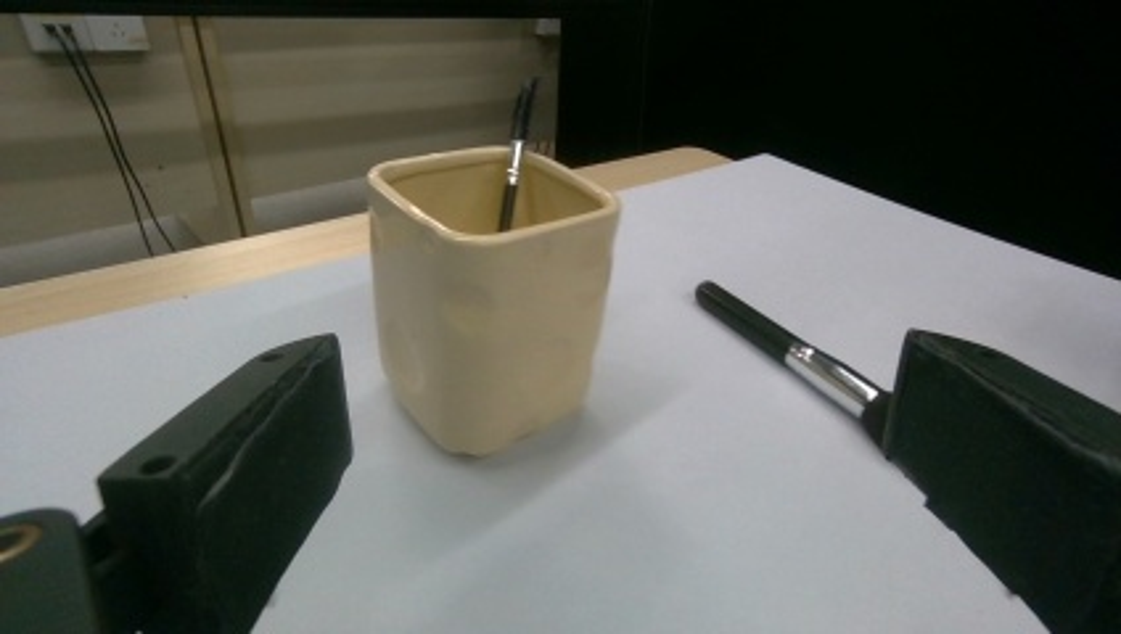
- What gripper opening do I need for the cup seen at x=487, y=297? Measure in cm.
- Maybe 9.5 cm.
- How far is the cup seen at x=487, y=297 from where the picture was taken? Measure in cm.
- The depth is 19.7 cm.
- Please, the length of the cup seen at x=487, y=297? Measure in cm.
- It comes to about 13.3 cm.
